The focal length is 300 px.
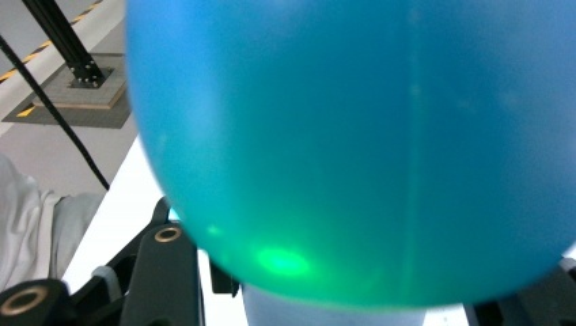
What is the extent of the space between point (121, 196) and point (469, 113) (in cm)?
31.4

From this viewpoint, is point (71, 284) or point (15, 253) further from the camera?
point (15, 253)

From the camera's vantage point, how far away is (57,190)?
3.693 feet

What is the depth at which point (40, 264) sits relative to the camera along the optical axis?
0.353 meters

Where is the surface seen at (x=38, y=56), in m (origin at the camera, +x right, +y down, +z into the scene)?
(-1.450, -0.619, 1.707)

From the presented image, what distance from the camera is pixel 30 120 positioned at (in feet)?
4.570

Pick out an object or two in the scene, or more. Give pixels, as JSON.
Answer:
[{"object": "blue bottle", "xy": [353, 136]}]

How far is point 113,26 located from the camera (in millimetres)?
1955

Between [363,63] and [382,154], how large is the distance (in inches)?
0.59

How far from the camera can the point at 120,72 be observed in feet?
5.155

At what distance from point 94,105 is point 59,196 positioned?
46.94 inches

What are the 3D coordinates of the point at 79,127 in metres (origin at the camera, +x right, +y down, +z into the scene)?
(-0.950, -0.162, 1.337)

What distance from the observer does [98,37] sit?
186.7 cm

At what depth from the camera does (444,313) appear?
0.211 m

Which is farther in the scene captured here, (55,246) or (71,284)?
(55,246)

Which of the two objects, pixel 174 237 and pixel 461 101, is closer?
pixel 461 101

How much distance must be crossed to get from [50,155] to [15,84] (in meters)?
0.677

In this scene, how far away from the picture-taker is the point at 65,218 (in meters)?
0.393
